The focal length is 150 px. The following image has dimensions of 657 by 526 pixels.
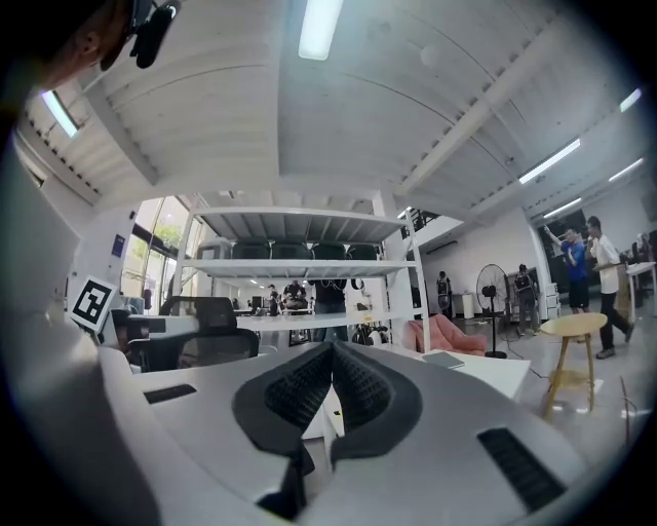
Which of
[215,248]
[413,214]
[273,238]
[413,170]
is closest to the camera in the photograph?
[215,248]

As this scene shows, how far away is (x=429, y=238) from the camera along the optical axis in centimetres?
421.4

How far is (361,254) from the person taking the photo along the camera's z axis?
1467 mm

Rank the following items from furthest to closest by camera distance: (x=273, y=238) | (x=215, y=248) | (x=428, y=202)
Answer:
(x=428, y=202)
(x=273, y=238)
(x=215, y=248)

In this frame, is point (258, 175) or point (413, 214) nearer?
point (258, 175)

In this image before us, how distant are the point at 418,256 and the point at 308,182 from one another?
167.5cm

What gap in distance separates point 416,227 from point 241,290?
7.160 meters

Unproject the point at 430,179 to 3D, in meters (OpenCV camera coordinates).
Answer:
(1.634, -1.442, 2.142)

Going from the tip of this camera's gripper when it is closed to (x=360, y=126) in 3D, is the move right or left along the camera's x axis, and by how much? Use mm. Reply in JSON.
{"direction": "right", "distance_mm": 325}

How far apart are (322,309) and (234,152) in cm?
226.6

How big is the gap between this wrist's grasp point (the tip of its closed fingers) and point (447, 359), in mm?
987

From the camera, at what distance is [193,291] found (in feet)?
16.492

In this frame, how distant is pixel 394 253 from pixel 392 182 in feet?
4.179

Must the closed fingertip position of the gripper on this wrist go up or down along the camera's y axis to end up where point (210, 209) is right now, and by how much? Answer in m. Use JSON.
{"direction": "up", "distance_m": 0.514}

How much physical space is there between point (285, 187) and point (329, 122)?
0.965 m

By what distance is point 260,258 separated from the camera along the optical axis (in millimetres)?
1176

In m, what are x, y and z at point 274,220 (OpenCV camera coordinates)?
(-0.523, -0.409, 1.323)

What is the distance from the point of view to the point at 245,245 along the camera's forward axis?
1.163 meters

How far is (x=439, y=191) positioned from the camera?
95.07 inches

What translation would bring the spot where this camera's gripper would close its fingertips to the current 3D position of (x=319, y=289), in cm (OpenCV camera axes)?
(-14.5, 22.8, 172.6)

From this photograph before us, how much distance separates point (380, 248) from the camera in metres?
2.000

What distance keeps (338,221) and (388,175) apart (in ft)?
4.848

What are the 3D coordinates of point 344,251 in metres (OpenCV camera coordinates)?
(0.107, -0.130, 1.384)

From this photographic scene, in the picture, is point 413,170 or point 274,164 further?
point 413,170

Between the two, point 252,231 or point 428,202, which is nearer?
point 252,231

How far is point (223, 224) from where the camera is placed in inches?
49.19

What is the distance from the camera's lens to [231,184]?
176.5 centimetres
